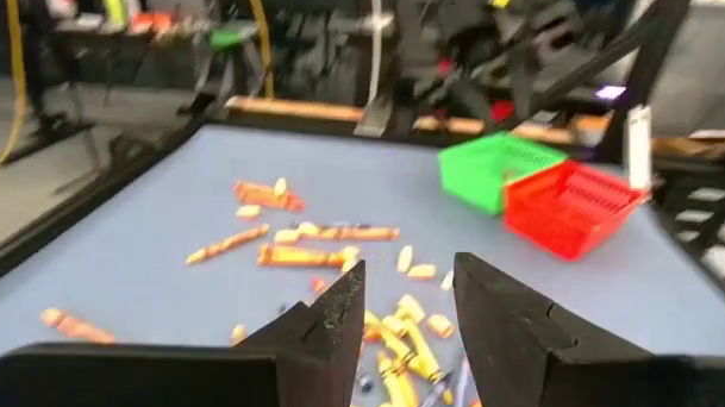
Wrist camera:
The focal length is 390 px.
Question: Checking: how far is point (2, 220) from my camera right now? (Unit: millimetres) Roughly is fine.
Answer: 1770

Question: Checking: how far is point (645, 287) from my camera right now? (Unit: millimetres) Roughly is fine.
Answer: 407

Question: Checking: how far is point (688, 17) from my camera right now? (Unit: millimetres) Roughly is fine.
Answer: 532

